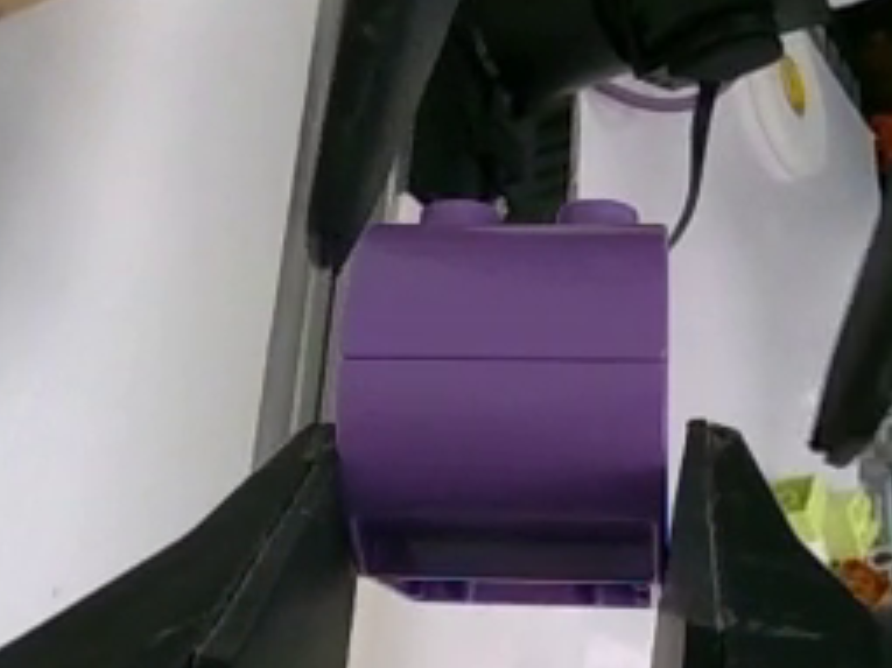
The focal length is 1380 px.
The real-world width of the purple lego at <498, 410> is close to 3.2 centimeters.
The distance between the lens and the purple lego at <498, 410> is 13.2 centimeters.
